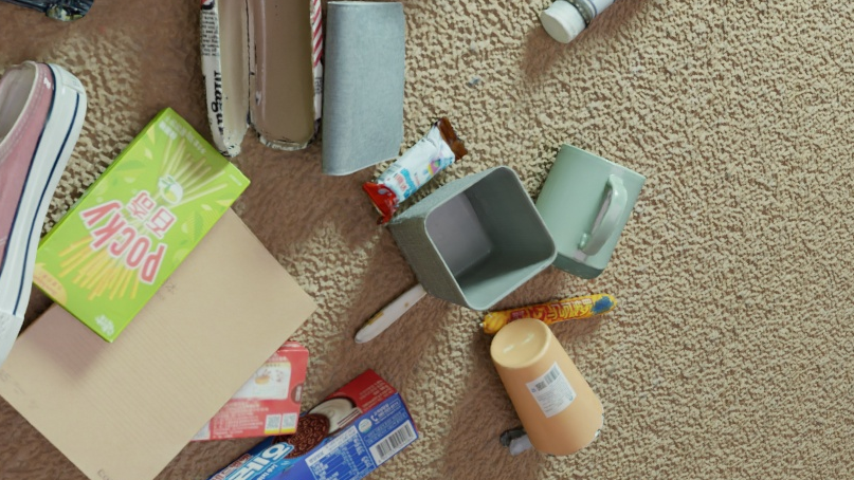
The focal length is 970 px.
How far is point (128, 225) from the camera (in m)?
0.693
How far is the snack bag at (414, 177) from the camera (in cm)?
82.6
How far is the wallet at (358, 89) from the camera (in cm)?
76.3
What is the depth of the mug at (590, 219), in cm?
87.2
